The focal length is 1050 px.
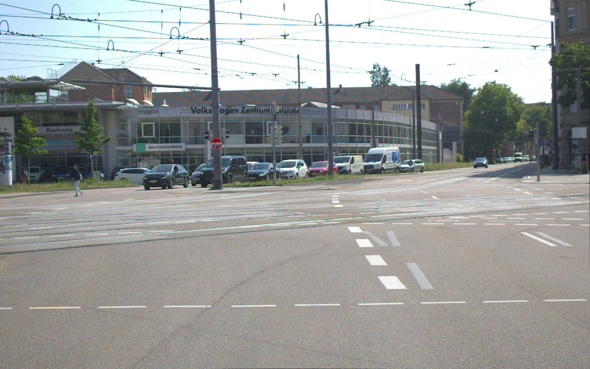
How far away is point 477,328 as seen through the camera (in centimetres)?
991

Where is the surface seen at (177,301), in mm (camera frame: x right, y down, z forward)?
(-1289, 1336, 11717)

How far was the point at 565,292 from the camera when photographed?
502 inches

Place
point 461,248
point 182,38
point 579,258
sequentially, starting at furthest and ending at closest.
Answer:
point 182,38, point 461,248, point 579,258

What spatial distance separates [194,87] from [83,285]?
43.2 m

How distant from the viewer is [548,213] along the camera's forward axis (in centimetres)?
2722

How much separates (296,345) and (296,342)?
0.46 ft

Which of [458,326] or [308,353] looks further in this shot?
[458,326]

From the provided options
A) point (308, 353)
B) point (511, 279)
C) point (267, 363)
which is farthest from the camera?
point (511, 279)

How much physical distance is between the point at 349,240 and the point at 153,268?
5.67 m

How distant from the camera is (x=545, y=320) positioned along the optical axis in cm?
1043

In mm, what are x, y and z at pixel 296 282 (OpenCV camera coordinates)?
(39, 1318, 13722)

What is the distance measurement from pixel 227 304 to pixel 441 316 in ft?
7.84

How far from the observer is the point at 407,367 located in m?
7.96

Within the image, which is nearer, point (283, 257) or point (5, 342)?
point (5, 342)

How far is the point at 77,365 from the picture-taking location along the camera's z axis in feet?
26.3

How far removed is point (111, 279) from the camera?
14.0 metres

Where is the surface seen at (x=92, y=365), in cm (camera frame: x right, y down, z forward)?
(-153, 140, 805)

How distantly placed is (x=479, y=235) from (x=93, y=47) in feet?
59.3

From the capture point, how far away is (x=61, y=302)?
1170cm

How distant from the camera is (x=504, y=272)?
1486 cm

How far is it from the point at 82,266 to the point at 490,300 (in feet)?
21.1
